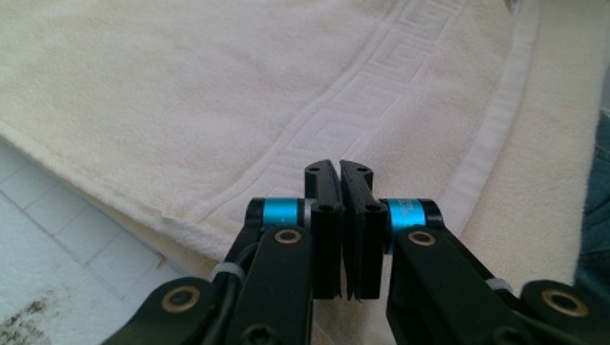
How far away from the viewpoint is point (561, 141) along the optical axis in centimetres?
17.4

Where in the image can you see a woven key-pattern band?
(346, 94)

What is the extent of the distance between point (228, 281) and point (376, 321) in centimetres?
5.6

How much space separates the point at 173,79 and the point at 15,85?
0.315 feet

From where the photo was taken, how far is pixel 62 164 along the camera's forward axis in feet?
0.517

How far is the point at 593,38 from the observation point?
9.04 inches

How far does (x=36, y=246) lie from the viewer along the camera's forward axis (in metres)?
0.134

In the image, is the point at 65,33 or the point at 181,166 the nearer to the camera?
the point at 181,166

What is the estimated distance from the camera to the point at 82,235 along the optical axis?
5.37 inches

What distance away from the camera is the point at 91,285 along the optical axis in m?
0.123

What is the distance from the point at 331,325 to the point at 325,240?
0.034 metres

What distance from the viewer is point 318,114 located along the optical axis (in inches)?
7.14

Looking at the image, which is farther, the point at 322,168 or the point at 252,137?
the point at 252,137

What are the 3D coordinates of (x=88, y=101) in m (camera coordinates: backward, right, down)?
(-0.184, -0.128, -0.042)

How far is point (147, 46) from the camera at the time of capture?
216mm

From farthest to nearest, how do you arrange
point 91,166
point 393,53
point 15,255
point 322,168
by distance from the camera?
point 393,53 > point 91,166 > point 15,255 > point 322,168

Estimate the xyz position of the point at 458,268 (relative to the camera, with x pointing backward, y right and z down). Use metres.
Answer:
(-0.061, 0.031, 0.019)

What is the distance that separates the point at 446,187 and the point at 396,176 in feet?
0.082
